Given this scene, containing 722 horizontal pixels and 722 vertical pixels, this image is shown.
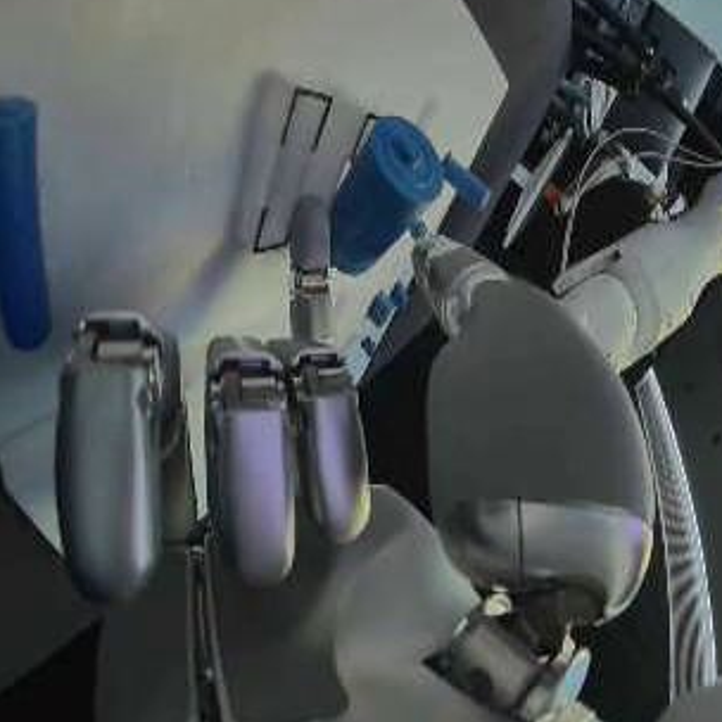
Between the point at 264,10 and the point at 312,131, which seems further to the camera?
the point at 312,131

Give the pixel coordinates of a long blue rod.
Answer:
(13,219)

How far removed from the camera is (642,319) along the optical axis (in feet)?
0.903

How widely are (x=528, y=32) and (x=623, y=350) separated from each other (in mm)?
286

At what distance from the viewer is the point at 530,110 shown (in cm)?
38.3

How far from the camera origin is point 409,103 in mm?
152

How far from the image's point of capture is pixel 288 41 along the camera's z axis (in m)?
0.080

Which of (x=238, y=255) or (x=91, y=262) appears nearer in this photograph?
(x=91, y=262)

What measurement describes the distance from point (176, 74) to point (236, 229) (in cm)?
5.8

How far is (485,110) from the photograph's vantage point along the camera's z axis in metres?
0.241

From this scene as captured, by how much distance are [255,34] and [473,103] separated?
20.9 cm

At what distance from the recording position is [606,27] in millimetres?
339

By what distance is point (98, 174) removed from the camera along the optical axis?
6.3 centimetres

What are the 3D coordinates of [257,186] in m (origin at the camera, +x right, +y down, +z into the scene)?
(-0.041, -0.053, 0.112)

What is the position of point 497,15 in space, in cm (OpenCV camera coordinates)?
(9.8, -19.3, 15.7)

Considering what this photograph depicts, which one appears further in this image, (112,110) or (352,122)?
(352,122)

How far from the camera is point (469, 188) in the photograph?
8.33 inches

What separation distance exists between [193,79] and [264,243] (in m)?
0.062
